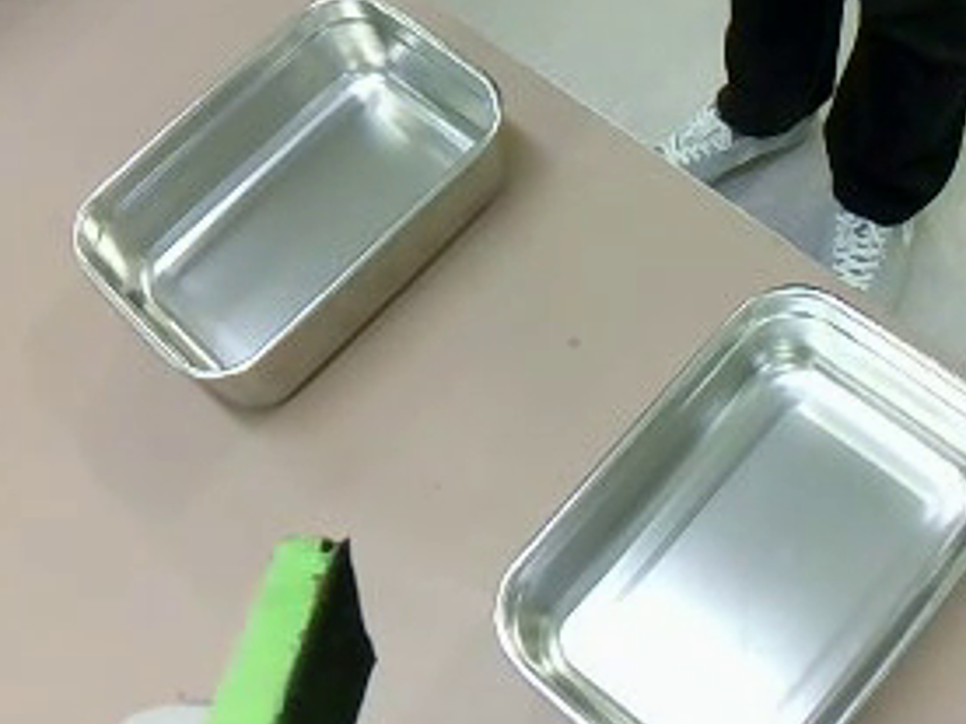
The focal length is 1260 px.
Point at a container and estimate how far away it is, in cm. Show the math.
Position in the image: (768, 543)
Edges: (628, 433), (898, 656)
Apparent span = √((898 - 628)² + (656 - 433)²) = 350 px
True span ≈ 13.1 cm
Distance from the camera = focal length · true span / apparent span = 1260 · 13.1 / 350 = 47.2 cm
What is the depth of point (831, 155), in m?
1.499
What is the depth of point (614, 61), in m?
1.794
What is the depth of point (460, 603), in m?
0.488
